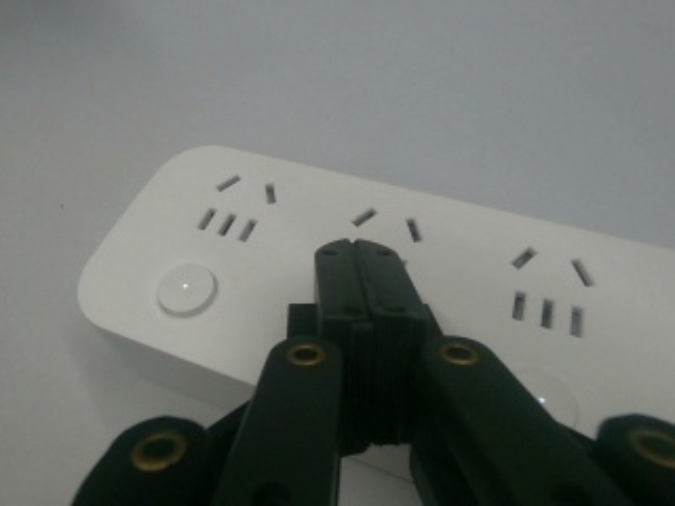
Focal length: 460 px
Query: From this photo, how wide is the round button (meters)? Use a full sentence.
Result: In reality, the round button is 0.015m wide.
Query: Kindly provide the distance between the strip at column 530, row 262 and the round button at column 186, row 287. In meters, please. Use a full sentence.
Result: A straight line from the strip to the round button would be 0.090m long.
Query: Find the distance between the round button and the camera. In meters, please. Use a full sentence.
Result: The round button lies at roughly 0.118m from the camera.
